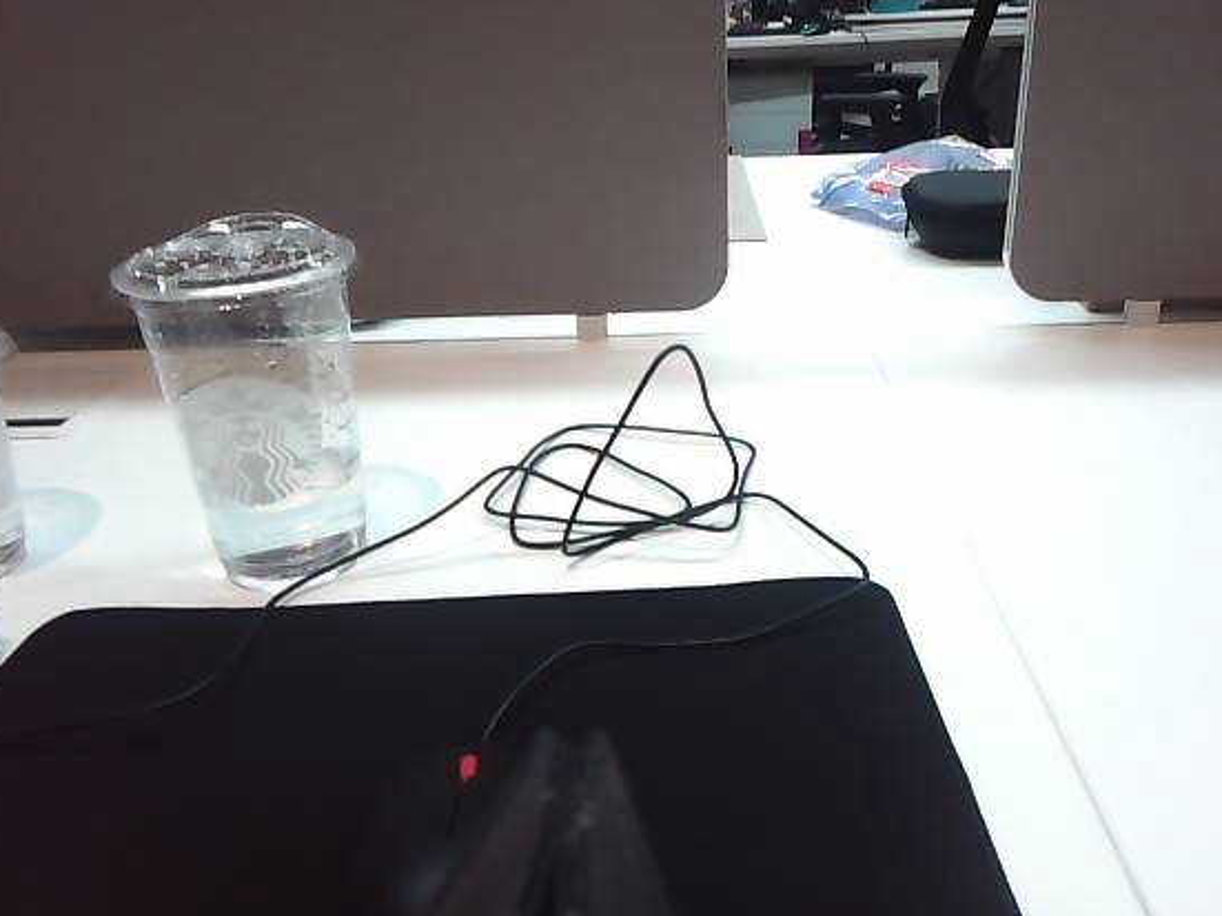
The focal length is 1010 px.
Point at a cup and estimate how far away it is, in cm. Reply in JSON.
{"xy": [238, 300], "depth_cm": 39.6}
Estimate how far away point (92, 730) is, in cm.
36.2
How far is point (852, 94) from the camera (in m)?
3.104
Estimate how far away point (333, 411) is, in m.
0.441
